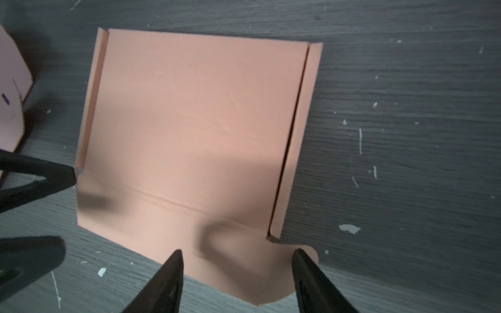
* **the box located at (197,104) vertical offset from gripper line, gripper frame:** up by 7 cm
* **gripper advance to level with the box located at (197,104):** 4 cm
* **the box located at (197,104) lateral displacement relative to the gripper:** left by 2 cm
